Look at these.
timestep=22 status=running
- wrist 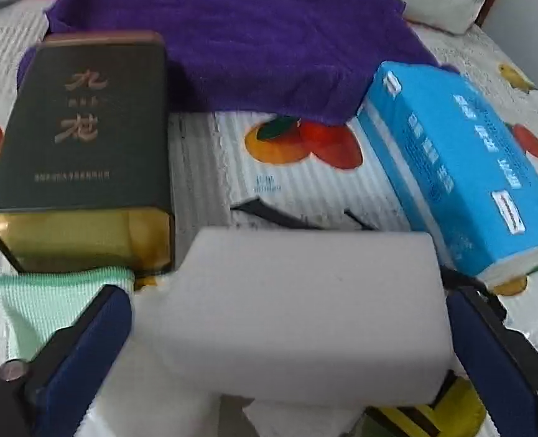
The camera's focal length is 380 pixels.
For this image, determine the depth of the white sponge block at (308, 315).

10.2 cm

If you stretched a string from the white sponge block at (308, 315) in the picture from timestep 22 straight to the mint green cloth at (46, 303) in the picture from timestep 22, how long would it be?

12.5 cm

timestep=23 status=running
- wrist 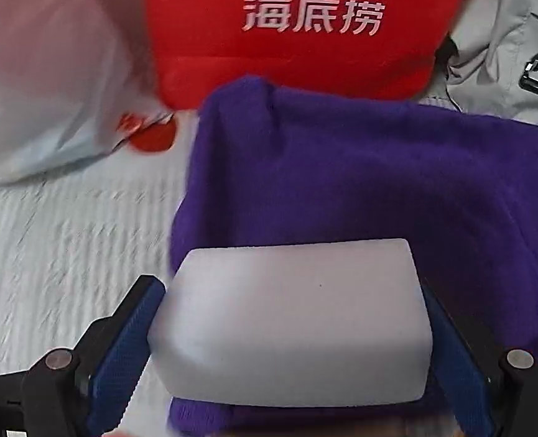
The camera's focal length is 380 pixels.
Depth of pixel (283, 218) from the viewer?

24.8 cm

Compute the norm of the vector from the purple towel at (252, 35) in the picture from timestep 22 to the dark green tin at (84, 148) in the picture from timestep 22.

23.0 cm

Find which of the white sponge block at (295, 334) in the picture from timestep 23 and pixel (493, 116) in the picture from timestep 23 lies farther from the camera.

pixel (493, 116) in the picture from timestep 23

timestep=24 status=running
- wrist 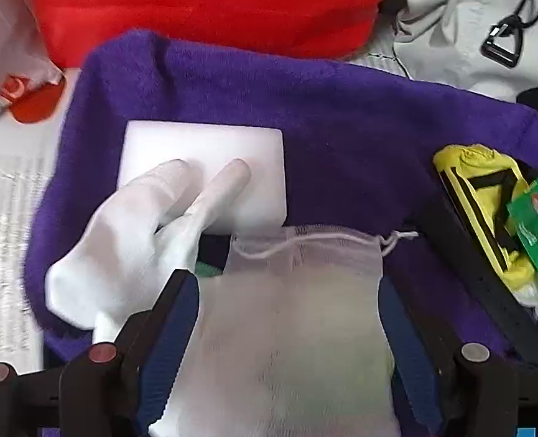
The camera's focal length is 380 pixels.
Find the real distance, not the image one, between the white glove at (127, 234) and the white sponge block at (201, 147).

7.0 cm

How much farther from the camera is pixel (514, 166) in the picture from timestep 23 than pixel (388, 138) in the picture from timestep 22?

4.1 cm

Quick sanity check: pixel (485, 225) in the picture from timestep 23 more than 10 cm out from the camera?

yep

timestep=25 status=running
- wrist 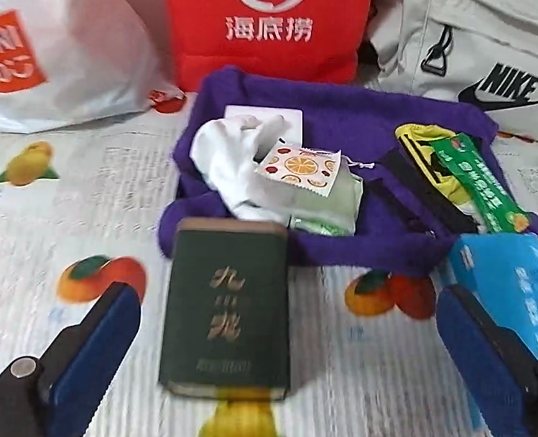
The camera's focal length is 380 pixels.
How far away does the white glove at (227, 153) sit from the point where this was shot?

30.9 cm

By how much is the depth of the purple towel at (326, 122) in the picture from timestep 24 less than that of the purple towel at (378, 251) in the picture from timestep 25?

6.5 cm

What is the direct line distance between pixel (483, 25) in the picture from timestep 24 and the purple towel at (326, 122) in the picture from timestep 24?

13.6 cm

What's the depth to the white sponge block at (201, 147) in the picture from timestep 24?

18.1 cm

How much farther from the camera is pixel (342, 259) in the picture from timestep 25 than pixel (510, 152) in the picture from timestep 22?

10.7 cm

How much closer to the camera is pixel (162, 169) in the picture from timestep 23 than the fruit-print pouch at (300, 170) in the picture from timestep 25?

6.1 cm

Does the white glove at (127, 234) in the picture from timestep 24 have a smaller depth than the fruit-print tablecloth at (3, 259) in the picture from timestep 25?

yep

